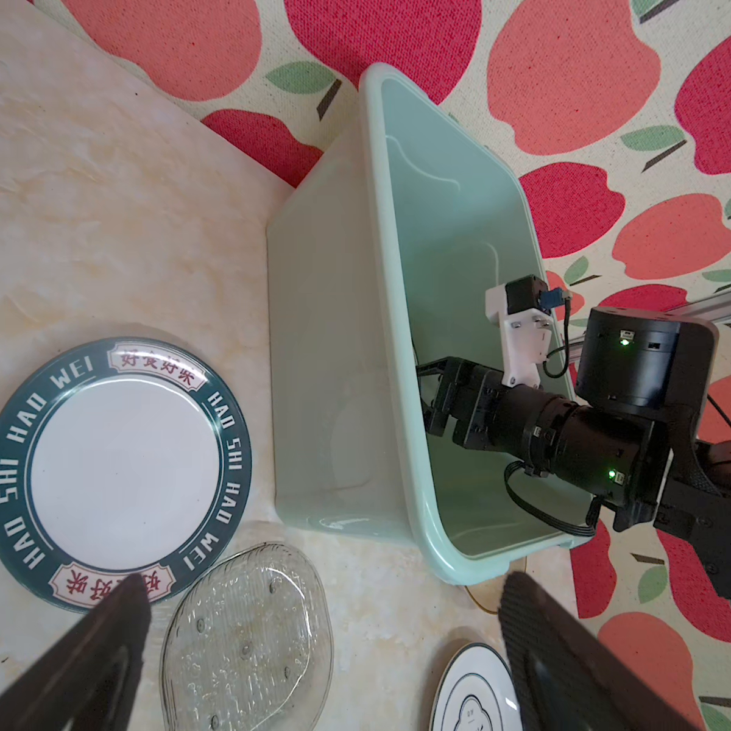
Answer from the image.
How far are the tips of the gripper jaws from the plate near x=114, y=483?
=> It measures 26.1 cm.
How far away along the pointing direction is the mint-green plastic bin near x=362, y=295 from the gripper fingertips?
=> Something like 21.9 cm.
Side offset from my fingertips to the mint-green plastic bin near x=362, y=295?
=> 2.9 cm to the right, approximately.
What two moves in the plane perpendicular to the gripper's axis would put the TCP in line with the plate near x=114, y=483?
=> Shift 15.3 cm to the left and 12.4 cm down.
